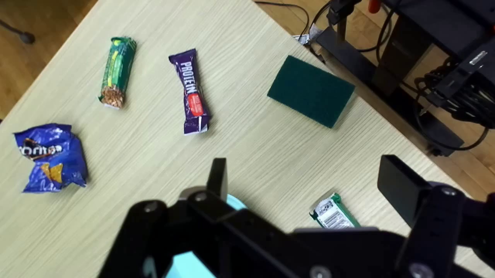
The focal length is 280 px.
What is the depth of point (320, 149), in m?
0.417
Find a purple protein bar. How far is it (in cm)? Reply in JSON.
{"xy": [191, 92], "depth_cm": 45.3}
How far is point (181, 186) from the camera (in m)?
0.480
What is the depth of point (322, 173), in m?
0.413
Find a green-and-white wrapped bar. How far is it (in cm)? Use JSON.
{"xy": [334, 213], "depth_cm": 38.1}
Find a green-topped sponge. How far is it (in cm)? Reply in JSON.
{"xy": [311, 91], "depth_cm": 40.7}
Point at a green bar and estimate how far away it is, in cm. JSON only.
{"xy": [118, 71], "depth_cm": 50.8}
